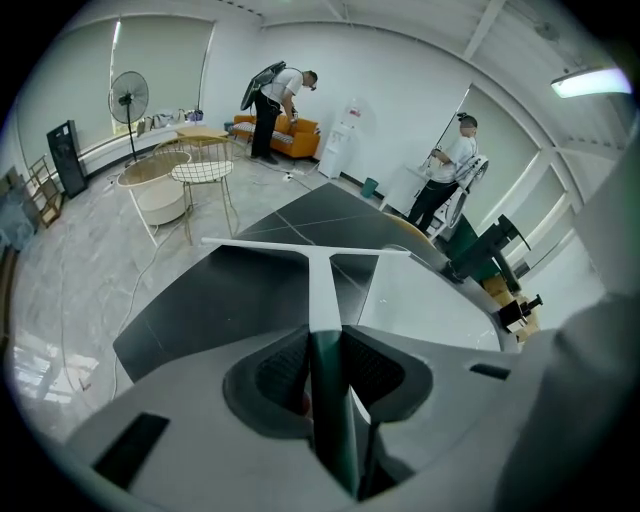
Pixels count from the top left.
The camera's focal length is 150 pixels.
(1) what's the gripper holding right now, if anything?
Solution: a white T-shaped piece
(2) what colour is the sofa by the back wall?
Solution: The sofa is orange.
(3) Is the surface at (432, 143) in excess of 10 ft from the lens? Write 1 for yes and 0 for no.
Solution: 0
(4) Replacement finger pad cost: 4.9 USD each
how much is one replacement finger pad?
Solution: 4.9 USD
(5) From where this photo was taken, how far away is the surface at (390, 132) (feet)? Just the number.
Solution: 6.0
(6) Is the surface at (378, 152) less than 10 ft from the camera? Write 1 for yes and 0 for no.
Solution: 1
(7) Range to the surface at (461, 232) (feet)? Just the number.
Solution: 5.9
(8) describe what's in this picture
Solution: A fisheye view from a gripper shows a bright room with two people wearing backpack-like gear, a sofa, a standing fan, a wire chair and a dark table up close.
